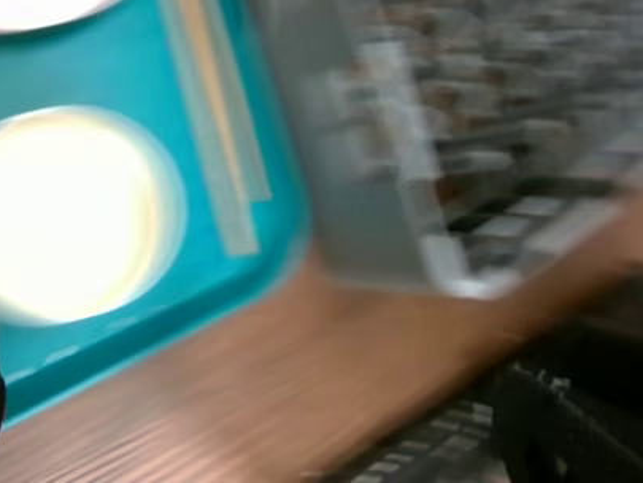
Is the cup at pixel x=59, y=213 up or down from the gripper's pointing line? You'd move down.
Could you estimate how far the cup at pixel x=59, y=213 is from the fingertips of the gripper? The cup at pixel x=59, y=213 is 0.195 metres away.
